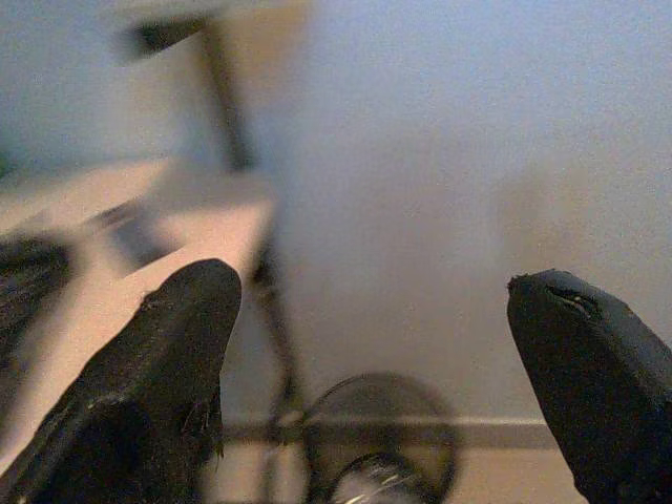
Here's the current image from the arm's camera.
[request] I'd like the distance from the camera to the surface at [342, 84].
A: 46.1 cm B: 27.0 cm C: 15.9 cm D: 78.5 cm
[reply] A
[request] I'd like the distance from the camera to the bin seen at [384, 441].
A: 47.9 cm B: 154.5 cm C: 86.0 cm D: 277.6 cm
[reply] C
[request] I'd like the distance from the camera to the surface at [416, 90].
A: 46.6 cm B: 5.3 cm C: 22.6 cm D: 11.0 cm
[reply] A
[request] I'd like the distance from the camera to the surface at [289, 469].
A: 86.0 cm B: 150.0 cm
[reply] A
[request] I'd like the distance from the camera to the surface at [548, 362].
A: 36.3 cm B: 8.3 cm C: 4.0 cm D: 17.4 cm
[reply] B
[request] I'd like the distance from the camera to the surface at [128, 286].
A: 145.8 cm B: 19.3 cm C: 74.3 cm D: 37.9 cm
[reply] D
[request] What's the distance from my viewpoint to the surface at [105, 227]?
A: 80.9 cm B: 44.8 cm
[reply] B
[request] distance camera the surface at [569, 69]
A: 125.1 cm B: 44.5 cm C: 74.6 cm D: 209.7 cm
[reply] B
